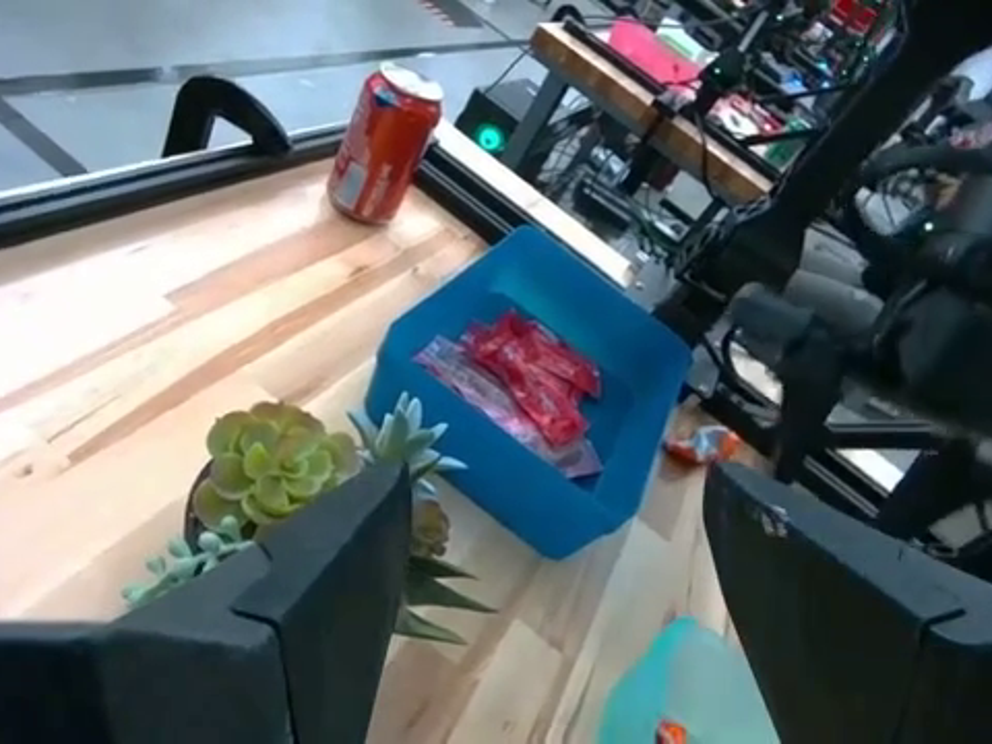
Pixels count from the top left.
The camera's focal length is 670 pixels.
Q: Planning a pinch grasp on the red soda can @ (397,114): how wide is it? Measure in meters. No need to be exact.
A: 0.06
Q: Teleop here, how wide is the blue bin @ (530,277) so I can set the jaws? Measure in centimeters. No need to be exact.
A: 19
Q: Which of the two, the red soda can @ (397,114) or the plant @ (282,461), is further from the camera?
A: red soda can
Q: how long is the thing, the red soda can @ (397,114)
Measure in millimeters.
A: 126
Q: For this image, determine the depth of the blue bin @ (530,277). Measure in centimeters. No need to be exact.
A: 61
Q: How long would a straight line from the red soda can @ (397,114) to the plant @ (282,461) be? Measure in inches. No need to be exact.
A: 13
